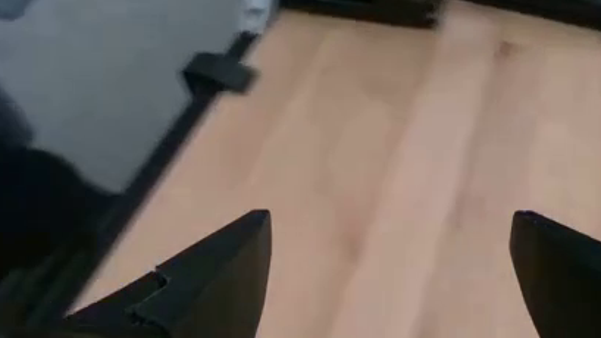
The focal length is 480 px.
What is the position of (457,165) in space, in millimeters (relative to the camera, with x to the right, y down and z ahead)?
(112, -3, 328)

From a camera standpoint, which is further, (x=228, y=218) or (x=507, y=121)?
(x=507, y=121)

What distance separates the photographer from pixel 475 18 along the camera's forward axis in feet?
1.349

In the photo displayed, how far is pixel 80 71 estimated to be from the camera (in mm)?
416

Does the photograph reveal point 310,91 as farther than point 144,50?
No

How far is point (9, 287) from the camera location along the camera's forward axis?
10.62 inches

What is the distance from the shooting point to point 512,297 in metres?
0.274

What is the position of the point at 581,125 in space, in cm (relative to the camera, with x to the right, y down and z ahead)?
(21.2, -3.2, 33.6)

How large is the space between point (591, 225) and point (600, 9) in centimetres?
20.7

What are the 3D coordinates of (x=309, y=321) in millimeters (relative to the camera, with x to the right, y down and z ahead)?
(6, 88, 281)

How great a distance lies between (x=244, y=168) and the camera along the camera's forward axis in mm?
344

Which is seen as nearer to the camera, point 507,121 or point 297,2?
point 507,121

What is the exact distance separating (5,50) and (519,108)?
1.434 ft

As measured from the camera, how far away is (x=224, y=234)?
0.304 feet

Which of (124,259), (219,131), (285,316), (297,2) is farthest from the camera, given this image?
(297,2)

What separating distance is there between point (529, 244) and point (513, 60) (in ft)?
1.091

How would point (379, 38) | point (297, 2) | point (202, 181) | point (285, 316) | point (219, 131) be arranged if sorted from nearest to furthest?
1. point (285, 316)
2. point (202, 181)
3. point (219, 131)
4. point (379, 38)
5. point (297, 2)

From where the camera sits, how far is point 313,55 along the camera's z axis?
0.403 metres

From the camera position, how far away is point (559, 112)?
0.345 metres

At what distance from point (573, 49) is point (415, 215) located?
0.219 meters

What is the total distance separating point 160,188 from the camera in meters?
0.341

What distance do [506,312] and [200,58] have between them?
0.976ft

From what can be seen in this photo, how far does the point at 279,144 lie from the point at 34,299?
175 millimetres
